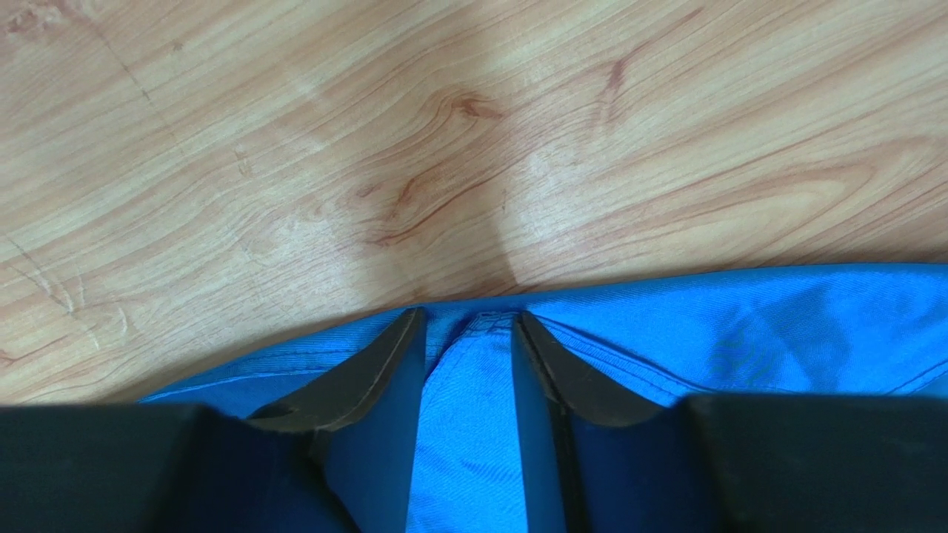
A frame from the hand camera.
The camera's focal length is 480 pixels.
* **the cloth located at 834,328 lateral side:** right
